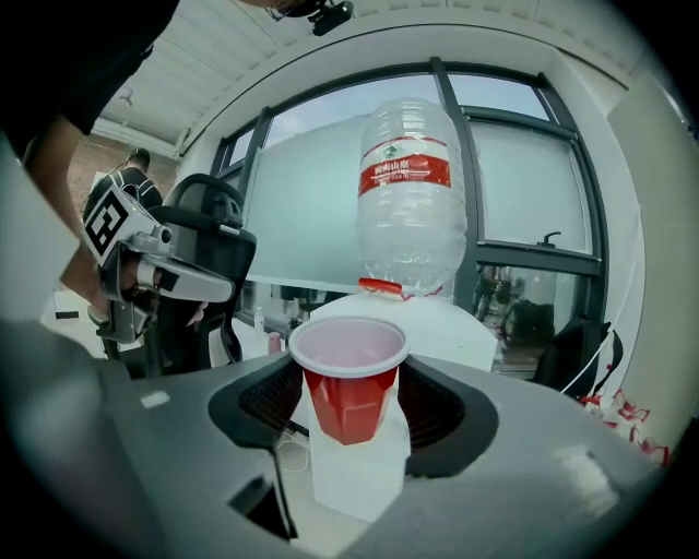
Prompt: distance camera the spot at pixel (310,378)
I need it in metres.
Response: 0.072 metres

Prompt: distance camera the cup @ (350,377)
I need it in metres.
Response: 0.062 metres

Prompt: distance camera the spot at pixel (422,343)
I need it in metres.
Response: 0.195 metres

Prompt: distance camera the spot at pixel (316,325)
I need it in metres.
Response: 0.098 metres

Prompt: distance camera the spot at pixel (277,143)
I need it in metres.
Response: 1.148 metres

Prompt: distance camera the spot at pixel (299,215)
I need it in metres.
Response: 1.049 metres

